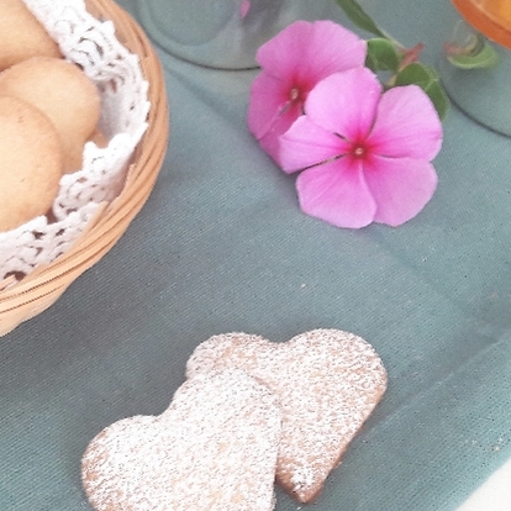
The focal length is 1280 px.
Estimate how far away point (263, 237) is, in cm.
38.7
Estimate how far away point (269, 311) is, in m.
0.369
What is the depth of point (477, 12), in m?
0.397
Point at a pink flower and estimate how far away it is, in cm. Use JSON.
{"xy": [363, 151], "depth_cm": 38.5}
